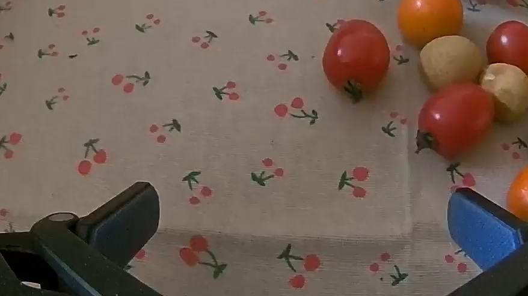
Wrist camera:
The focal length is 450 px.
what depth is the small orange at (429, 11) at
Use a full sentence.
In camera coordinates, the small orange at (429, 11) has a depth of 21.0 cm.
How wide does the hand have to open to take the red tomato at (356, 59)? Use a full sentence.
The span of the red tomato at (356, 59) from edge to edge is 3.0 cm.
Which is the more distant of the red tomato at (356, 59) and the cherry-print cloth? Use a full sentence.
From the camera's viewpoint, the farther of the red tomato at (356, 59) and the cherry-print cloth is the cherry-print cloth.
